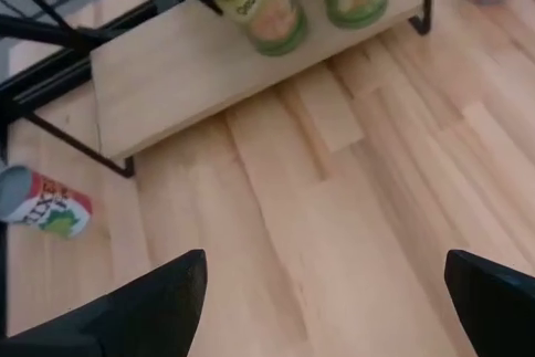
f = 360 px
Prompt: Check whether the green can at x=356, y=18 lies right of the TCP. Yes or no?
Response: yes

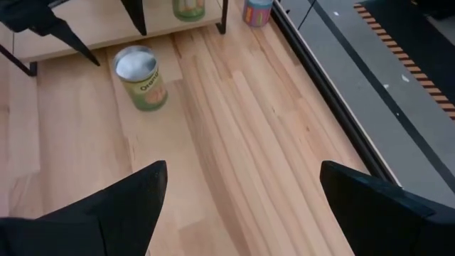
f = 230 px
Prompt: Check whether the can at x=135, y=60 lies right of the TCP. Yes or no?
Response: no

